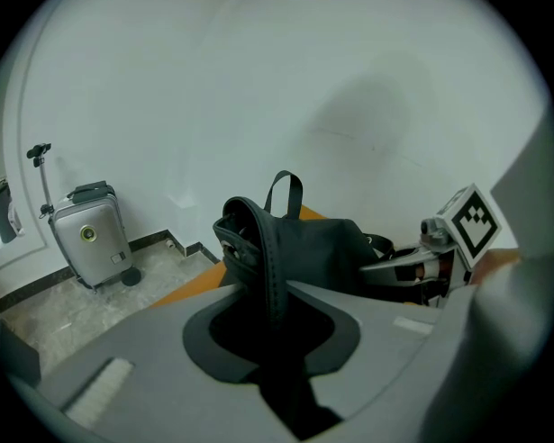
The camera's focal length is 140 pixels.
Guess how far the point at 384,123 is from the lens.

30.3 cm.

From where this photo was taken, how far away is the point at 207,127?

58.8 cm.

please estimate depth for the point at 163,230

92.6 cm.

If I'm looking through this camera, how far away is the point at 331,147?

40.0 cm.

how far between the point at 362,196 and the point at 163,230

133.9 cm.

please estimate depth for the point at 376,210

39.6 cm.

